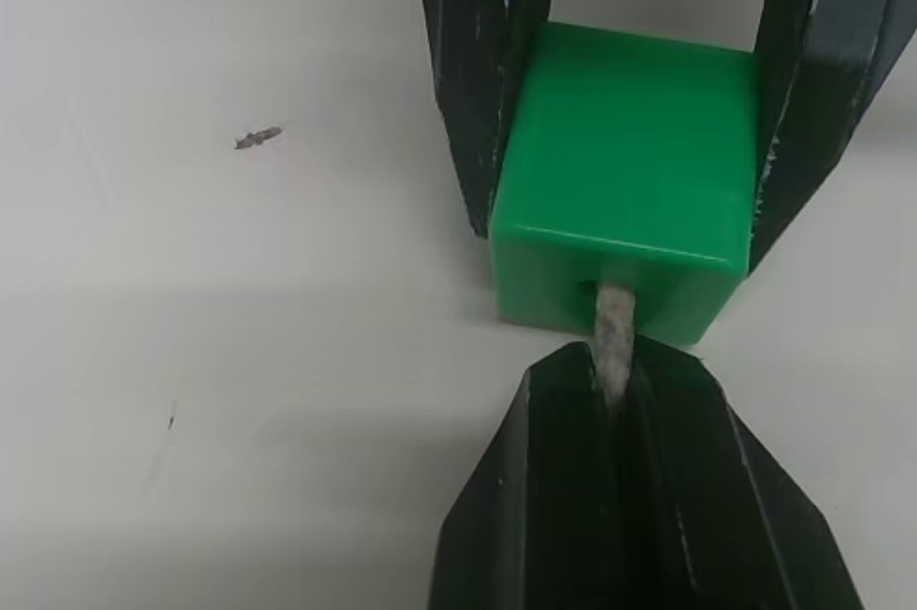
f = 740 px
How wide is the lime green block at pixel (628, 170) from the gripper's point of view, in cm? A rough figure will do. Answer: about 3 centimeters
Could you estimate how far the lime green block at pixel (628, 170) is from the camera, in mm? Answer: about 82 millimeters
